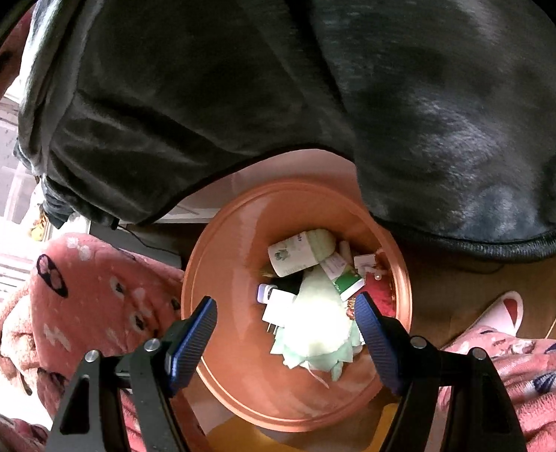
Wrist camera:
Of the surface at [292, 304] and the surface at [134, 295], the camera is closer to the surface at [134, 295].
Of the surface at [121, 162] and the surface at [360, 407], the camera is closer to the surface at [360, 407].
Of the surface at [157, 76] and the surface at [348, 337], the camera is closer to the surface at [157, 76].
